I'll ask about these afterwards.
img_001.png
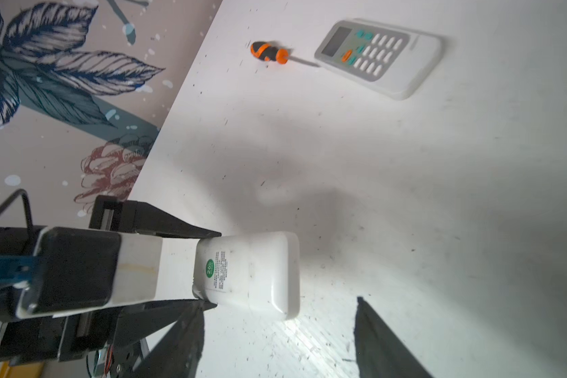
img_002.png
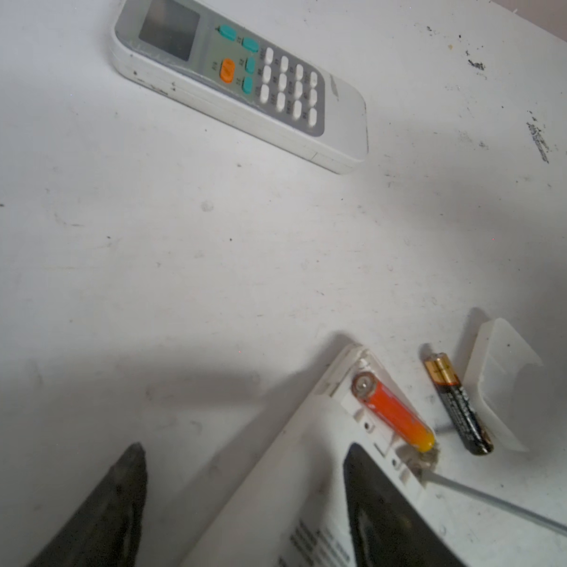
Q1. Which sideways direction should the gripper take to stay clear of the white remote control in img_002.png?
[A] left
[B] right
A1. B

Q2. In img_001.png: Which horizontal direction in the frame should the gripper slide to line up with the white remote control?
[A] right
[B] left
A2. A

